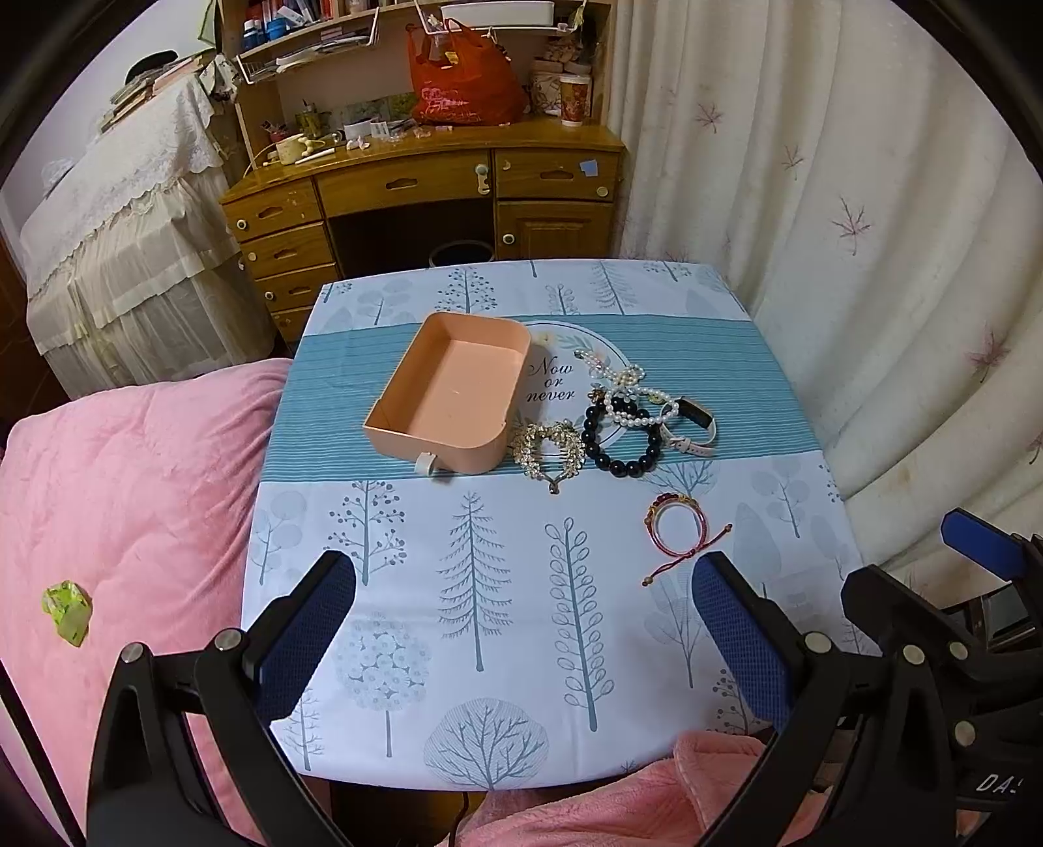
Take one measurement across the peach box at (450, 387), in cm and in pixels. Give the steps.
Real size ≈ 13.4 cm
Edge pixels: (392, 375), (515, 402)
Apparent size = √((515 - 392)² + (402 - 375)²) = 126 px
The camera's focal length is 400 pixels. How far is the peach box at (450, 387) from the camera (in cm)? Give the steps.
Depth = focal length · real size / apparent size = 400 · 13.4 / 126 = 42.5 cm
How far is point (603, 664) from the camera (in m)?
0.289
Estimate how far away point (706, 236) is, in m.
0.650
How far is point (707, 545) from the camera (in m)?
0.341
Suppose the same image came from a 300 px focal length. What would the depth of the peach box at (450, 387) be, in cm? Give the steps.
Depth = focal length · real size / apparent size = 300 · 13.4 / 126 = 31.9 cm
